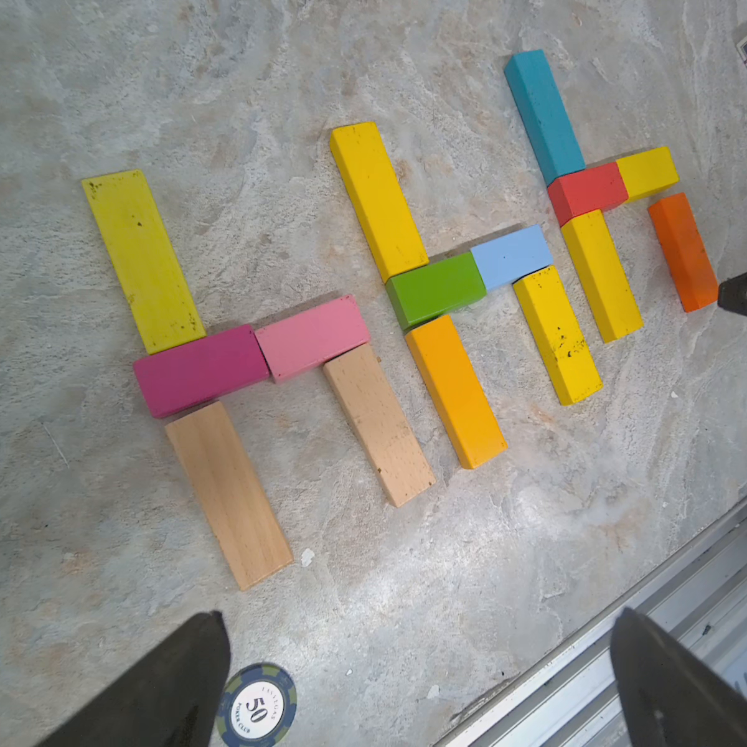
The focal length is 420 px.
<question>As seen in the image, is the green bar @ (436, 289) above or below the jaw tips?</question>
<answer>above</answer>
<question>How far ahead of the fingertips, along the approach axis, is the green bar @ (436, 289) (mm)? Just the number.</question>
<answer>207</answer>
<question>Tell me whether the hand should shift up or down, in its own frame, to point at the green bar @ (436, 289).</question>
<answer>up</answer>
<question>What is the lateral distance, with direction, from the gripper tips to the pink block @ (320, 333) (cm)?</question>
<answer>5.9 to the left</answer>
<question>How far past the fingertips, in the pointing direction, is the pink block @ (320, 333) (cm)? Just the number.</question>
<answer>17.0</answer>
